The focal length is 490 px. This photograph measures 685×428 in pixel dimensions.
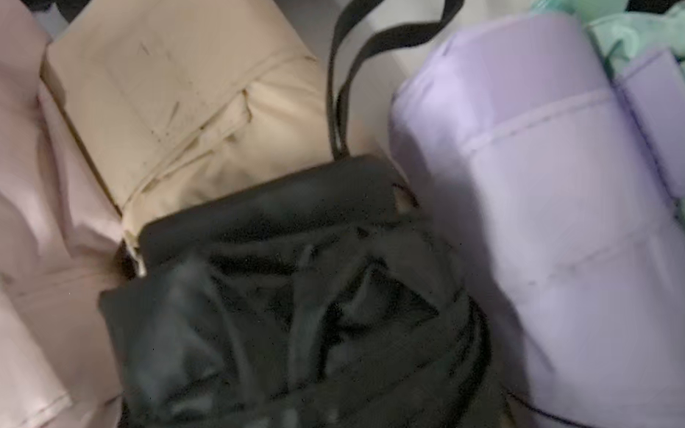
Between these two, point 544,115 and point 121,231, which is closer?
point 544,115

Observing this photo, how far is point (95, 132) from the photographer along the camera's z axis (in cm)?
12.1

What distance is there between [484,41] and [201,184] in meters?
0.066

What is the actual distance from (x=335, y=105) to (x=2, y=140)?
0.242ft

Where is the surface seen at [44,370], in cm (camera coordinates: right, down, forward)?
(-6.1, 3.0, 9.9)

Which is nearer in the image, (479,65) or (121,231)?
(479,65)

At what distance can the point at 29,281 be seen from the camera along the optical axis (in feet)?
0.347

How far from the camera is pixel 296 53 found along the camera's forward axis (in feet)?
0.393

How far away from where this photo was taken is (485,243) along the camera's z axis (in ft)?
0.320

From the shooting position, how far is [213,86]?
0.116 m

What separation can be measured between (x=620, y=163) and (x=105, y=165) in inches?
4.49

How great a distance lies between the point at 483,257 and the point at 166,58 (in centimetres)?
8.3

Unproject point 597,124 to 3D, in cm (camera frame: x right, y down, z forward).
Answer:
(5.1, -1.6, 10.1)

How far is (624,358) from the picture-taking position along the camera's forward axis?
0.295ft

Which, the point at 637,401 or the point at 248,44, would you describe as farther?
the point at 248,44

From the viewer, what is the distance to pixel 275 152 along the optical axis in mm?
112

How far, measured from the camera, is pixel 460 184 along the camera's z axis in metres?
0.099

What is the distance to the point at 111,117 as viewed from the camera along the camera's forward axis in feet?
0.391

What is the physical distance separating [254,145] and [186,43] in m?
0.028

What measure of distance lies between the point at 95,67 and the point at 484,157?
93mm

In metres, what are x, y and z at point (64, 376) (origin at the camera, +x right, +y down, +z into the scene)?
(-0.058, 0.032, 0.101)
